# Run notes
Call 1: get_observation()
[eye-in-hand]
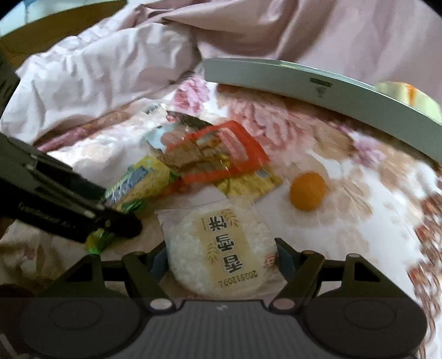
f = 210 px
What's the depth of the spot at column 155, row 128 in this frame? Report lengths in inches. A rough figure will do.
Estimated at 11 inches.

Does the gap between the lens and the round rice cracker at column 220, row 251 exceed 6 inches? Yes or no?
No

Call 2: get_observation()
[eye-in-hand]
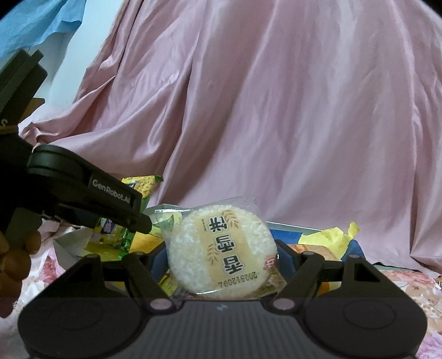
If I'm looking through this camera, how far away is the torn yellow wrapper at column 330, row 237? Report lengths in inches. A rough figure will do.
Roughly 11 inches from the viewpoint.

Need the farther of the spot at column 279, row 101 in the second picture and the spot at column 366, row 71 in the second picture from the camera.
That's the spot at column 279, row 101 in the second picture.

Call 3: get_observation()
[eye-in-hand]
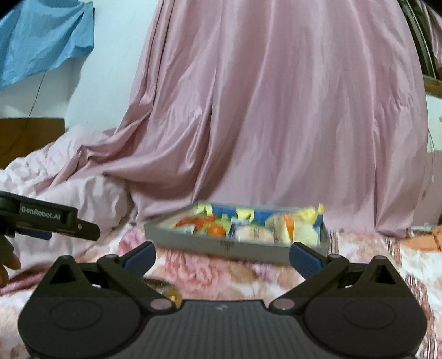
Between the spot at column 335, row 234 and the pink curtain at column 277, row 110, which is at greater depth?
Farther: the pink curtain at column 277, row 110

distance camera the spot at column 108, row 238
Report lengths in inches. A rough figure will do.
Approximately 19 inches.

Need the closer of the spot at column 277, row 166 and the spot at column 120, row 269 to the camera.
Closer: the spot at column 120, row 269

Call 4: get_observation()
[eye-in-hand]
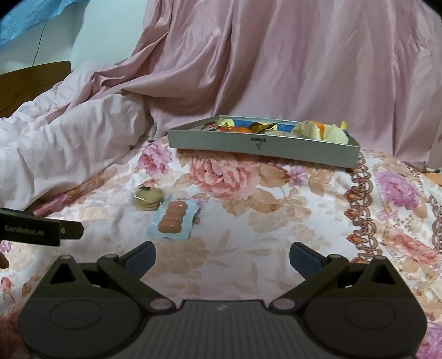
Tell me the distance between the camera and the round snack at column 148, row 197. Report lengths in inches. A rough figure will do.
Close to 13 inches.

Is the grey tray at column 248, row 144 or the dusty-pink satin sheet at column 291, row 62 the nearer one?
I'd say the grey tray.

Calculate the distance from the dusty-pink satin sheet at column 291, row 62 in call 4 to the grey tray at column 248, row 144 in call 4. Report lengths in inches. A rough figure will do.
I'd say 16 inches.

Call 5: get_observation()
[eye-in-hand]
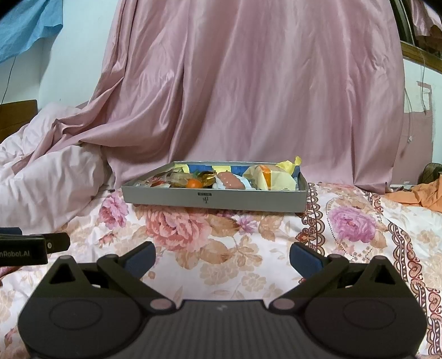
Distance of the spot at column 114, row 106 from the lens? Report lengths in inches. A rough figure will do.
24 inches or so.

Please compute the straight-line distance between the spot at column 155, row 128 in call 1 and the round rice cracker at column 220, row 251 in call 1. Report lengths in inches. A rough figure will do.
Looks like 8 inches.

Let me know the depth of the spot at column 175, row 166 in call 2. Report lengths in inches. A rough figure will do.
Looks like 16 inches.

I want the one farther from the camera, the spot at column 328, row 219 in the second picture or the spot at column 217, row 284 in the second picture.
The spot at column 328, row 219 in the second picture is farther.

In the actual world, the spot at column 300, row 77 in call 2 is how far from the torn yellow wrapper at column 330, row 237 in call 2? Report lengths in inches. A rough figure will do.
It comes to 12 inches.

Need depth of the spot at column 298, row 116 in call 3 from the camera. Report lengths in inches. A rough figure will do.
It's about 22 inches away.

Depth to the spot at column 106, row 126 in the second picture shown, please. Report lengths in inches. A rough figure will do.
It's about 17 inches away.

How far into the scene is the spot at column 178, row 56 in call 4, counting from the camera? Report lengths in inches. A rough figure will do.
Estimated at 22 inches.

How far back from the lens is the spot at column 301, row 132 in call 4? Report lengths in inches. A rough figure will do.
I'd say 15 inches.

